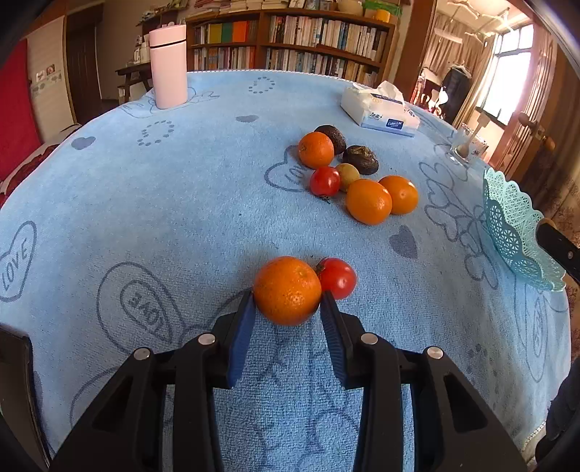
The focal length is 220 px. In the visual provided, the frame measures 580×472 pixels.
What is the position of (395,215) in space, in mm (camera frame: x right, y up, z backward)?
(105, 23, -200)

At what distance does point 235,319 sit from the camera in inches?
3.48

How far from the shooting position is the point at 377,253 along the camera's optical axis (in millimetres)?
169

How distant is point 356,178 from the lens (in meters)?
0.198

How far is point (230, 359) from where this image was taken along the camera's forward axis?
0.223 ft

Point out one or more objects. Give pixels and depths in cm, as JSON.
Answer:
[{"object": "blue cloth", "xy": [145, 218], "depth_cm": 15.6}, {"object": "tomato", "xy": [337, 278], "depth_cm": 13.0}]

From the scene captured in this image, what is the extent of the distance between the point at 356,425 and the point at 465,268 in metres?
0.179

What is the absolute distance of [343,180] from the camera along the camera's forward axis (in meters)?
0.197

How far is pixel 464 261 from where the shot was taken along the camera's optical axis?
0.579 feet

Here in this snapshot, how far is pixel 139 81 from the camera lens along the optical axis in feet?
5.987

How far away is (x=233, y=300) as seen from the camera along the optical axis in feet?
0.433

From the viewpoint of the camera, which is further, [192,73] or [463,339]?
[192,73]

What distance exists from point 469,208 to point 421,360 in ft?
0.917

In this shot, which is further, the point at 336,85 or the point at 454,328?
the point at 336,85

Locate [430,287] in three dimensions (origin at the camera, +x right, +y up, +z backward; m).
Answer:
(0.118, -0.039, -0.155)

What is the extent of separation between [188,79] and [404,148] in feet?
1.474

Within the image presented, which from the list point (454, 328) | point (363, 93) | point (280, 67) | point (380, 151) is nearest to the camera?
point (454, 328)

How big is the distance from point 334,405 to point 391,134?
379 millimetres
